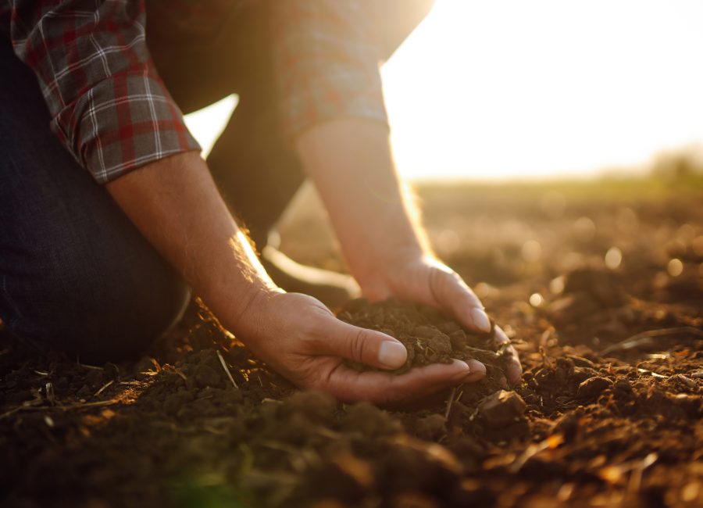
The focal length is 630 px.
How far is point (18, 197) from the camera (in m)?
0.53
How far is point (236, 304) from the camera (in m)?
0.48
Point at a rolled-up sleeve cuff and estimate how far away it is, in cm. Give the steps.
Location: (123, 125)
Opposite edges: (58, 134), (181, 117)
Apparent span = √((181 - 58)² + (134 - 117)²) = 124 px
Real span ≈ 9.7 cm
Depth = focal length × real span / apparent span = 630 × 9.7 / 124 = 49.3 cm
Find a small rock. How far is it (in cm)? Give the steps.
Location: (502, 408)
Opposite edges: (479, 412), (526, 404)
Apparent span = √((526 - 479)² + (412 - 404)²) = 48 px
Real span ≈ 3.2 cm
Depth = focal length × real span / apparent span = 630 × 3.2 / 48 = 42.0 cm
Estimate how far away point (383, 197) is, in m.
0.64
